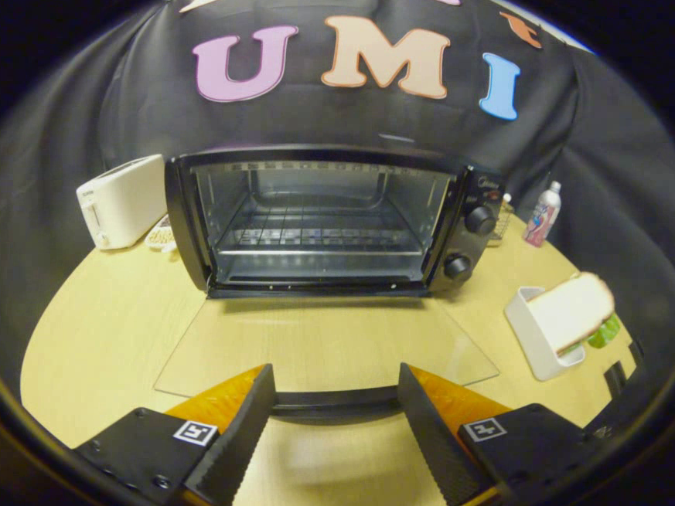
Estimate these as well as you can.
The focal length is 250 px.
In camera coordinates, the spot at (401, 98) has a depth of 0.535 m.
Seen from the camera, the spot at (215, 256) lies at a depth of 0.228 m.
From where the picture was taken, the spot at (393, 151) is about 0.186 m away.
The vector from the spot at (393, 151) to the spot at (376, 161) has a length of 0.017 m.
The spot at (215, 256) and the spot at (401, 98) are 0.634 m apart.
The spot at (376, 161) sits 0.187 m from the camera.
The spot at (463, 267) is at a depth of 0.244 m.
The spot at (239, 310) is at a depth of 0.247 m.
